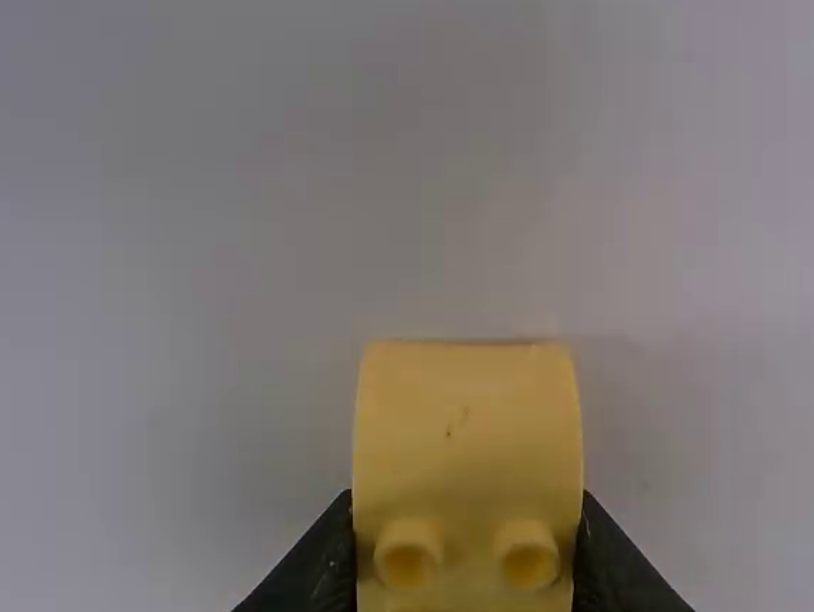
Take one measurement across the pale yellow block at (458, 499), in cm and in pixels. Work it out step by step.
True size ≈ 3.2 cm
Endpoints: (353, 499), (580, 499)
Size in the image = 580 − 353 = 227 px
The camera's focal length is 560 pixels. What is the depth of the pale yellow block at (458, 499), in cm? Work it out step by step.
Distance from the camera = focal length × true size / size in the image = 560 × 3.2 / 227 = 7.9 cm
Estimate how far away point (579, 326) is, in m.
0.097
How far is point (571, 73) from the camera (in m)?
0.084
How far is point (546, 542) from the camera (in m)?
0.075
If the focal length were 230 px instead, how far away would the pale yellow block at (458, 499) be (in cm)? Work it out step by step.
Distance from the camera = focal length × true size / size in the image = 230 × 3.2 / 227 = 3.2 cm
